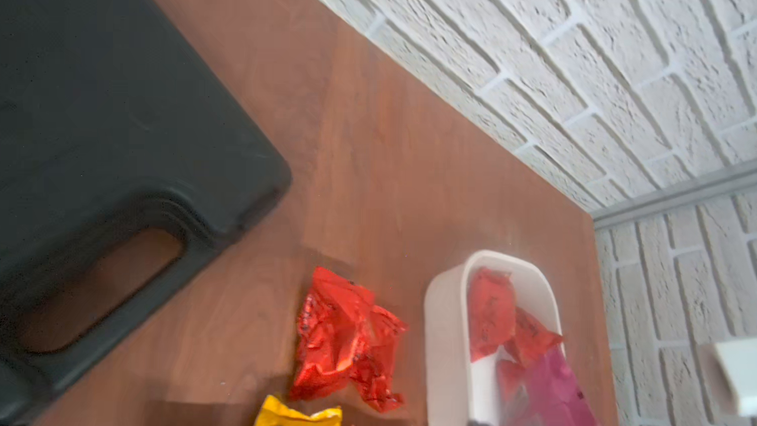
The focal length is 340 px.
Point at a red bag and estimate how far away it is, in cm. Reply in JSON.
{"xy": [347, 331], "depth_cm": 25.8}
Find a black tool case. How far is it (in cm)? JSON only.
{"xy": [80, 134], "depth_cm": 16.3}
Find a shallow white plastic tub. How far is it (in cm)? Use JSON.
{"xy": [461, 384], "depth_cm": 28.5}
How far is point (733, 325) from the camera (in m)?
0.526
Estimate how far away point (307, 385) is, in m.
0.255
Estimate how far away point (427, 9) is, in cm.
39.6
